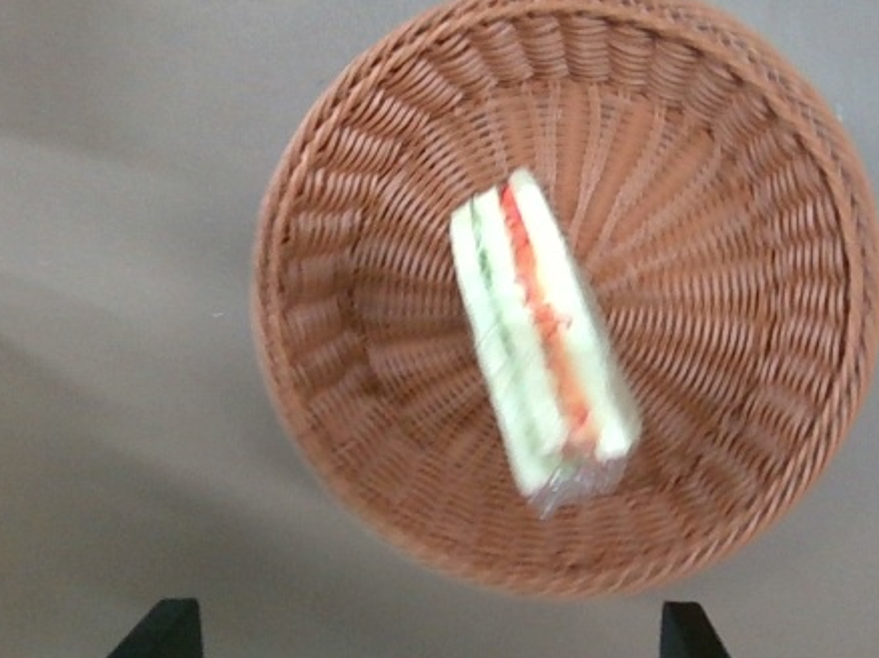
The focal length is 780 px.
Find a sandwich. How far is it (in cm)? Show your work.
Location: (538, 342)
Edge pixels: (478, 362), (598, 316)
Size in pixels = √((598 − 478)² + (362 − 316)²) = 129 px
Real size ≈ 5.5 cm
Distance from the camera = focal length × real size / size in pixels = 780 × 5.5 / 129 = 33.3 cm
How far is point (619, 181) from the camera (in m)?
0.38
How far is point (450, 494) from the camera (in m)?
0.42
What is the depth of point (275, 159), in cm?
41.1
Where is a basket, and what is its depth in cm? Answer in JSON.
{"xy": [731, 153], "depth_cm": 37.7}
